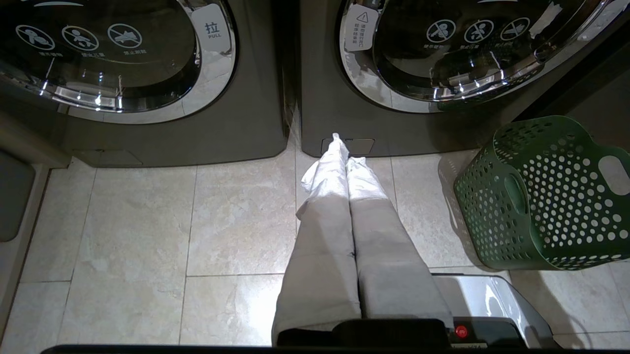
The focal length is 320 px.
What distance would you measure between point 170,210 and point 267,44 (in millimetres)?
670

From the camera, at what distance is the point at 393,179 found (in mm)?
1122

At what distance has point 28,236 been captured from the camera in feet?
3.29

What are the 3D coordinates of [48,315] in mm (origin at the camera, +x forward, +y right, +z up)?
(943, -781, -401)

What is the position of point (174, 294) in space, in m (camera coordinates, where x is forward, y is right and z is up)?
(0.970, -0.421, -0.348)

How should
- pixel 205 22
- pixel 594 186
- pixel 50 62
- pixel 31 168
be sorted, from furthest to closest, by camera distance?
pixel 31 168, pixel 594 186, pixel 50 62, pixel 205 22

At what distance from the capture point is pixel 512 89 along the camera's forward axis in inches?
31.16

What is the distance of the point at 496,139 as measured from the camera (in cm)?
90.3

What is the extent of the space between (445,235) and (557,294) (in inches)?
14.95

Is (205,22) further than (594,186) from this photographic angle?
No

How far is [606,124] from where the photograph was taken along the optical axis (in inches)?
37.87

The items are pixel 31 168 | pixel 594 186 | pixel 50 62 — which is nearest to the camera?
pixel 50 62

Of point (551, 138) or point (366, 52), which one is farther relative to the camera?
point (551, 138)

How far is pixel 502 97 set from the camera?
0.85 m

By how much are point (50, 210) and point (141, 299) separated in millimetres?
442

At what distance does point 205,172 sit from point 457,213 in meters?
0.87

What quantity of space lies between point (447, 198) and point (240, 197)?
70.3cm

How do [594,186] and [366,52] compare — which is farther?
[594,186]

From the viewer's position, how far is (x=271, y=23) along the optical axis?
24.27 inches

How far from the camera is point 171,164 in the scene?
108.3 centimetres

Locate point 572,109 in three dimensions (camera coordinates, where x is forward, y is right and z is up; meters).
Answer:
(0.913, 0.740, 0.200)

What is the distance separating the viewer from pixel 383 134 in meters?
0.98

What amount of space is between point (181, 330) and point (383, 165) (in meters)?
0.82
